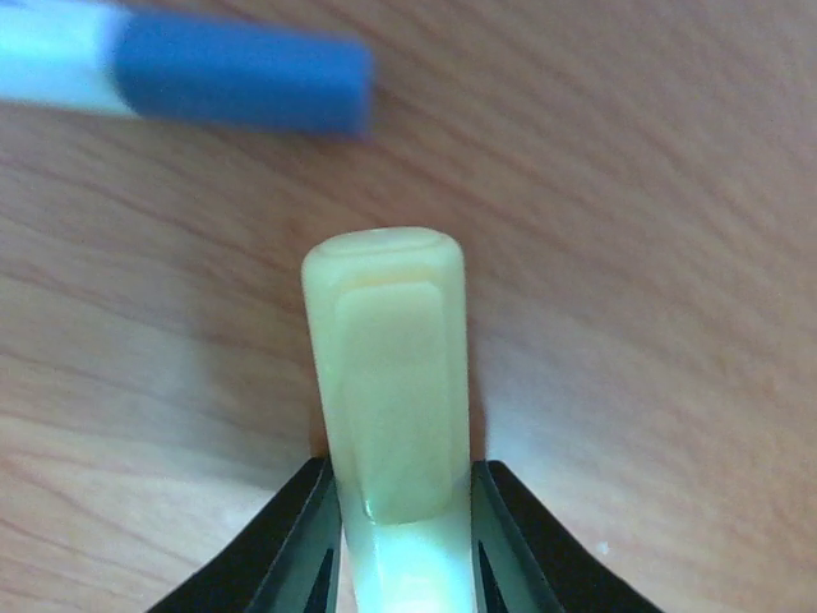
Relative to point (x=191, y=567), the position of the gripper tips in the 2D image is higher.
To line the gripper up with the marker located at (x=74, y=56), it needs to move 1.5 inches to the left.
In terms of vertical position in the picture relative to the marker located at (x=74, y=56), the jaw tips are further down.
